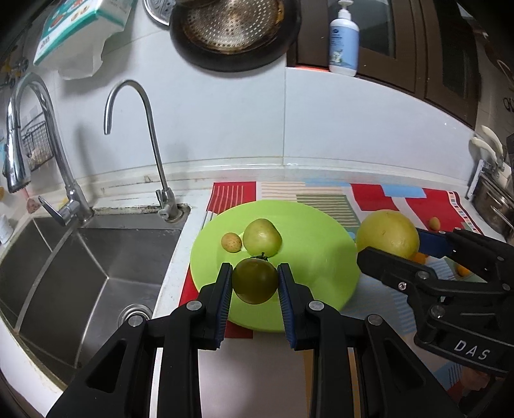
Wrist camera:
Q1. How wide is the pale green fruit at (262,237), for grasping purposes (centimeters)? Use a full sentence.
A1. From the image, the width of the pale green fruit at (262,237) is estimated at 4.6 cm.

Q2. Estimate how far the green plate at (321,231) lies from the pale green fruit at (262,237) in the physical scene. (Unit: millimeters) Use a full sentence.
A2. From the pale green fruit at (262,237) to the green plate at (321,231) it is 105 mm.

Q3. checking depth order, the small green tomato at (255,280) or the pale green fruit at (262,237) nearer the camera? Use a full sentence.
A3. Measured from the camera, the closer of the small green tomato at (255,280) and the pale green fruit at (262,237) is the small green tomato.

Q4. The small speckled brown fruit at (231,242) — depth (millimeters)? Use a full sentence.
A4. From where the picture was taken, the small speckled brown fruit at (231,242) is about 256 mm away.

